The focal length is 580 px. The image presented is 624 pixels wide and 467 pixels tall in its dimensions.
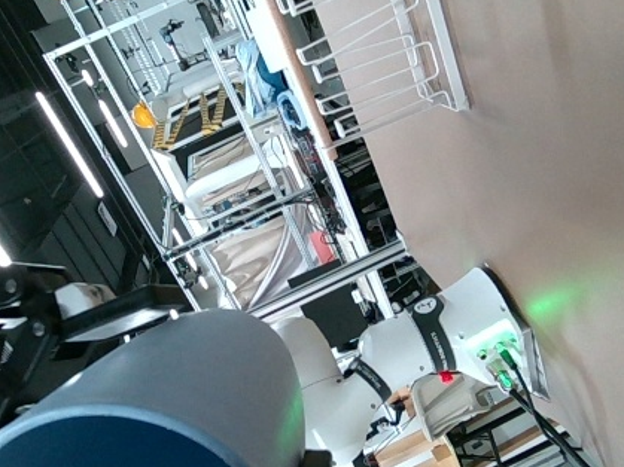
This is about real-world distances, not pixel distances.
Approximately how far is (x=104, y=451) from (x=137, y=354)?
4.8 centimetres

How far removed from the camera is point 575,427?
2.857ft

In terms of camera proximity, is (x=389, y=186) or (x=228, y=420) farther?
(x=389, y=186)

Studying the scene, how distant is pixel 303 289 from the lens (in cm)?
170.2

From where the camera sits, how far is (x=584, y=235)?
0.58m

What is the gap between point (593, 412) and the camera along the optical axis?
770 mm

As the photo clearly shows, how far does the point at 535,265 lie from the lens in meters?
0.75

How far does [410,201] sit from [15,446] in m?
1.27

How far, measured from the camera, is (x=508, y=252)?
0.83 m

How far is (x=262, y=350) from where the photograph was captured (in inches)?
6.97

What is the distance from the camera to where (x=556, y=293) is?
719 mm

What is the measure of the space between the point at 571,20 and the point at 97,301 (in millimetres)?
413

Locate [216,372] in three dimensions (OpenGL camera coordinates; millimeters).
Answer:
(-24, -36, -147)

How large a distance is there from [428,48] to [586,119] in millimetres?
335

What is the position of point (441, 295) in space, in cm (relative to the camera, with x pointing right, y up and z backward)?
(22.6, -10.8, -99.1)

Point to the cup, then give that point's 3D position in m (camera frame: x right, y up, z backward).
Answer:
(137, 446), at (-0.057, -0.070, -0.186)

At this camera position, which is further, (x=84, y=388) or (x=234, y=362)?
(x=234, y=362)

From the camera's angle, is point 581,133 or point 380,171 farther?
point 380,171
